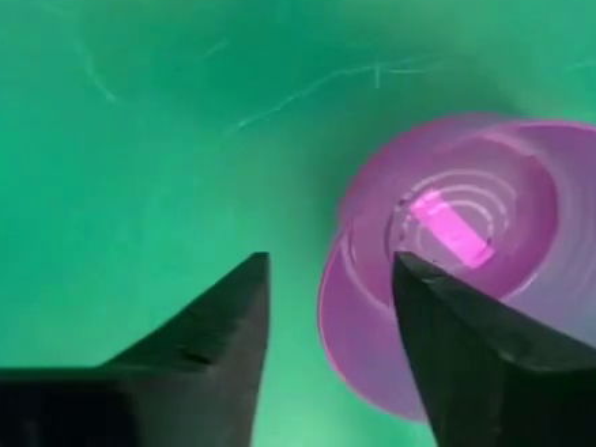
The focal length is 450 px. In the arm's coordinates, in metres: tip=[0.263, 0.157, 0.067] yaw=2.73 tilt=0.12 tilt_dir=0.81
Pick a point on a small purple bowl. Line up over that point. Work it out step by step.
Small purple bowl: pixel (520, 252)
Going straight down, the gripper lands at: (334, 161)
Offset right in the image: about 0.076 m
Offset up in the image: about -0.034 m
Image right, in the arm's axes = (cos(yaw), sin(yaw)) = (cos(2.73), sin(2.73)) = (-0.916, 0.400)
Image up, in the arm's axes = (-sin(yaw), cos(yaw)) = (-0.400, -0.916)
Move = offset right * image right + offset up * image up = 0.076 * (-0.916, 0.400) + (-0.034) * (-0.400, -0.916) = (-0.056, 0.062) m
New position = tip + move = (0.263, 0.157) + (-0.056, 0.062) = (0.207, 0.219) m
Length of the move = sqrt((-0.056)^2 + 0.062^2) = 0.084 m
Lined up before moving (within 0.02 m)? 0.084 >= 0.02, so no
